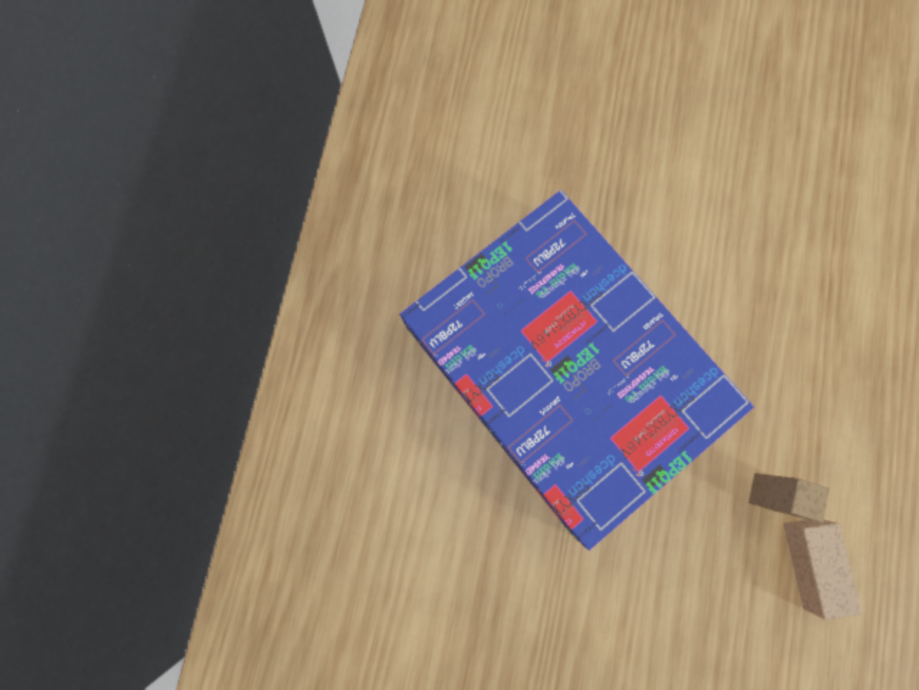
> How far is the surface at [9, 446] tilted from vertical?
~0°
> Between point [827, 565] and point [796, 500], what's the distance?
~0.074 metres
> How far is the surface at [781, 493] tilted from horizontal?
~90°
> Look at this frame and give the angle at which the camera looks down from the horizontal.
~80°
